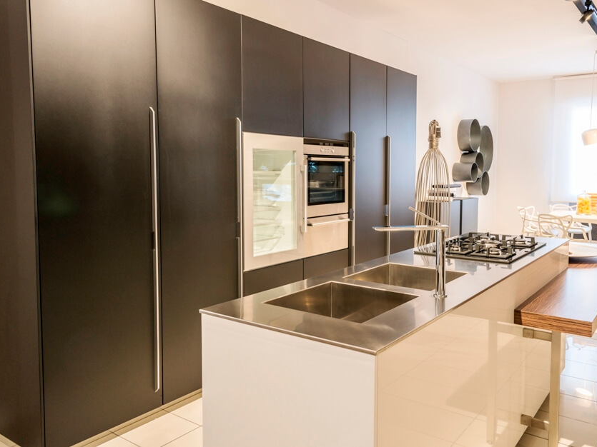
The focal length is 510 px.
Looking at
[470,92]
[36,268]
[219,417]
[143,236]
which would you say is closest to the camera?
[219,417]

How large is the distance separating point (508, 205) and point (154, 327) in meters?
7.34

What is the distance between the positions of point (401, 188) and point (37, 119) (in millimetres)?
3424

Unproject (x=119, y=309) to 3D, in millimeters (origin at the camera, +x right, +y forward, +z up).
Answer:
(-899, 2574, -433)

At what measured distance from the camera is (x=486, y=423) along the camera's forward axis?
6.66 ft

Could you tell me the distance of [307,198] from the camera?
3738 millimetres

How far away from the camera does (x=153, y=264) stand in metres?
2.72

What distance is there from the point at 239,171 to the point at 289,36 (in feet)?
3.54

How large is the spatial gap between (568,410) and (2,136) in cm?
334

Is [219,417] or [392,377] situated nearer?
[392,377]

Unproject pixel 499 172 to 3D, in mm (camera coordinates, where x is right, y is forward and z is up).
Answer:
(3418, 8726, 869)

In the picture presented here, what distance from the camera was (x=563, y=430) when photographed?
274cm

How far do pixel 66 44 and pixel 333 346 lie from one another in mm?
1841

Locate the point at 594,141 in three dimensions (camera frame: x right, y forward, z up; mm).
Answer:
(3919, 6793, 1084)

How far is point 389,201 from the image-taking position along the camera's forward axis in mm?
4681

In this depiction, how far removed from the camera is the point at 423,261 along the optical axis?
8.14 ft

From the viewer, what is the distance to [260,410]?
1563mm

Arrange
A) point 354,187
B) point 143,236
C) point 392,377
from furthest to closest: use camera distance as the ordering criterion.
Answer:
point 354,187 → point 143,236 → point 392,377

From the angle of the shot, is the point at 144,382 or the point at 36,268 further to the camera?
the point at 144,382

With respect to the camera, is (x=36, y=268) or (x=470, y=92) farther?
(x=470, y=92)

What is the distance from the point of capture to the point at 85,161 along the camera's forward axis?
2.39m

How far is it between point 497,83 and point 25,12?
7948 millimetres

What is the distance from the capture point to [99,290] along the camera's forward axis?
8.14 feet
